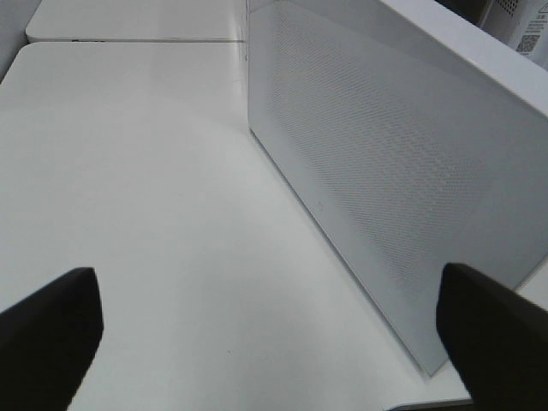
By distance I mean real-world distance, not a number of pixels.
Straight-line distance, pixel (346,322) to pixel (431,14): 25.7 cm.
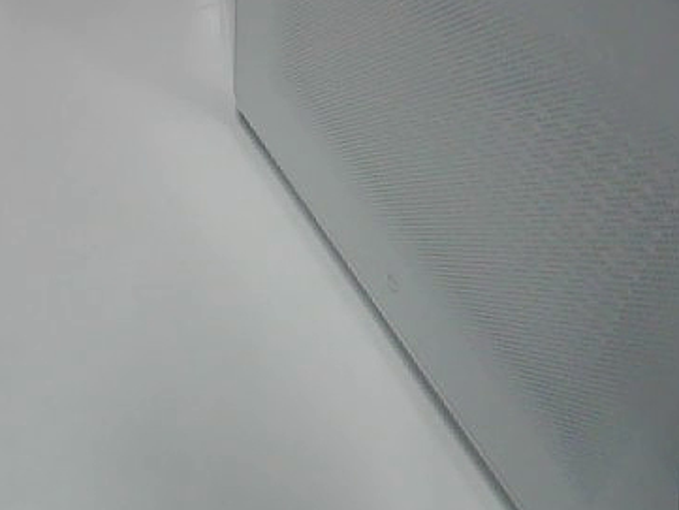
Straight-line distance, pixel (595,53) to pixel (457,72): 7.0 cm.
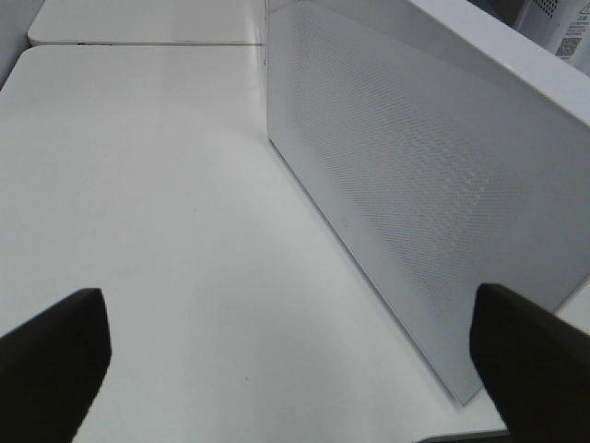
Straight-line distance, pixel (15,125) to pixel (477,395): 56.6 cm.
